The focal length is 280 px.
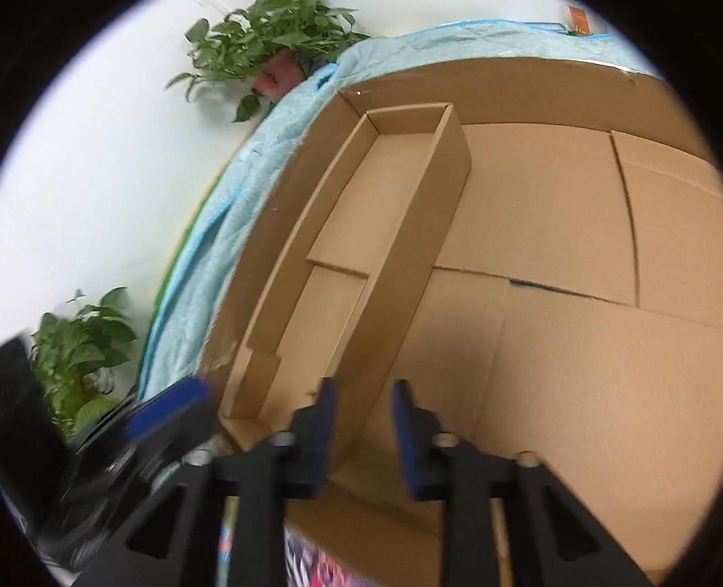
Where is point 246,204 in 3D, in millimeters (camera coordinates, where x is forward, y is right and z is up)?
(330, -159, 144)

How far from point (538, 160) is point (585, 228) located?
6.6cm

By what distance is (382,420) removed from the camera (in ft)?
0.519

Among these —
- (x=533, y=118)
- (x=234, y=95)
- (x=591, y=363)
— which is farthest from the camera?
(x=234, y=95)

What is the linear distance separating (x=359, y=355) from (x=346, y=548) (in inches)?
3.88

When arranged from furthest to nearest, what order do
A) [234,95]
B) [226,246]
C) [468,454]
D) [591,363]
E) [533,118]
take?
[234,95], [226,246], [533,118], [591,363], [468,454]

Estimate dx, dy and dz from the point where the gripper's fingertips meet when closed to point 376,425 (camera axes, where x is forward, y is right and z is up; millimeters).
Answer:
(30, 6, -32)

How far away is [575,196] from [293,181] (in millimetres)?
221

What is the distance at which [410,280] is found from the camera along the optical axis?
0.153 metres

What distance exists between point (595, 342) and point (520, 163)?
134mm

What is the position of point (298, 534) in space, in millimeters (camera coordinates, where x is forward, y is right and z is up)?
(98, -31, -105)

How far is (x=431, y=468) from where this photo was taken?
0.239 ft

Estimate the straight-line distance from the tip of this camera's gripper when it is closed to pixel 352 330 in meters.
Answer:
0.028

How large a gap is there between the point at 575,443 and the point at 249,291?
0.241 metres

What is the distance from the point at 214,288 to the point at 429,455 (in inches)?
12.38

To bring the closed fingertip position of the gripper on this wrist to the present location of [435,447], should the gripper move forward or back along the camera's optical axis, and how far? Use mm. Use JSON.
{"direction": "back", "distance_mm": 51}

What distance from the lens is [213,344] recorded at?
0.627 feet

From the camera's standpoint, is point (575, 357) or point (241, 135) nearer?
point (575, 357)

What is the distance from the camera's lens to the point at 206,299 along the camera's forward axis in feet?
1.001

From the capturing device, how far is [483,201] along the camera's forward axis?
6.40 inches

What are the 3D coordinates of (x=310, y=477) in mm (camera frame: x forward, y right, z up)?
(69, -16, -48)

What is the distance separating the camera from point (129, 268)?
0.504 meters

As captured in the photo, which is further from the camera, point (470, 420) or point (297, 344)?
point (297, 344)

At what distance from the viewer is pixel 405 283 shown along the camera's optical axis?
0.150 m

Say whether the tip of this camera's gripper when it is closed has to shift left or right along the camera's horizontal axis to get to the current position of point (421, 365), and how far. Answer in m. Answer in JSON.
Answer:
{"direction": "right", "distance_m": 0.032}

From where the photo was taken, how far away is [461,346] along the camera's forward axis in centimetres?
14.7
